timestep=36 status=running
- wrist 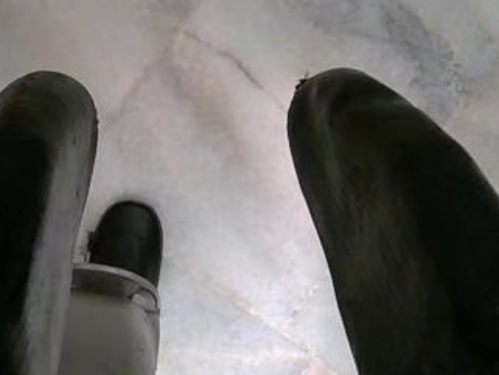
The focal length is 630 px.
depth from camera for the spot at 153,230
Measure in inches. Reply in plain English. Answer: It's 24.5 inches away.
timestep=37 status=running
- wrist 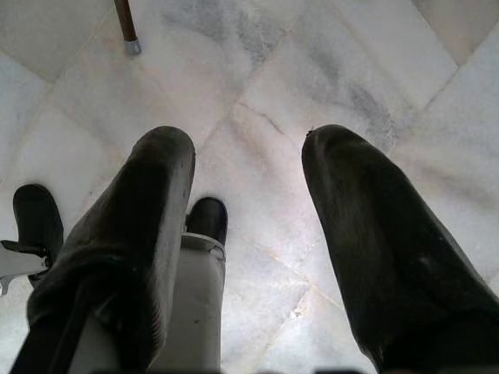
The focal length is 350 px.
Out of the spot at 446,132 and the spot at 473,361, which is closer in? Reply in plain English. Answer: The spot at 473,361 is nearer.
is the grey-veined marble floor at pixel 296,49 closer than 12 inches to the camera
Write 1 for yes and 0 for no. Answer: 0
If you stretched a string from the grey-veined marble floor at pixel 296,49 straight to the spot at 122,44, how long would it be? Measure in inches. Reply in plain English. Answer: Looks like 12.2 inches.
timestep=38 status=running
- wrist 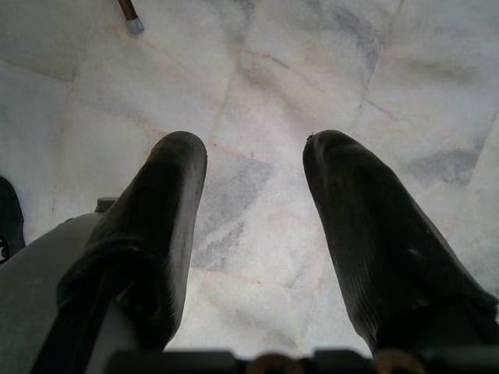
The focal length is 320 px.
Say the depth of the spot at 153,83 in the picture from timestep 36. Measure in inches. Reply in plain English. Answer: 24.7 inches or so.
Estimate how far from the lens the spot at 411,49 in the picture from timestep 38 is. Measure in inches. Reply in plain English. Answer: It's 27.0 inches away.
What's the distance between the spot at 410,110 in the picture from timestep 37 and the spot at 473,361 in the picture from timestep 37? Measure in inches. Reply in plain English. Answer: I get 26.3 inches.
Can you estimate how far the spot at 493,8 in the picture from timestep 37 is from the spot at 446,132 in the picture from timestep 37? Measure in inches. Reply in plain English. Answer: Best guess: 9.6 inches.
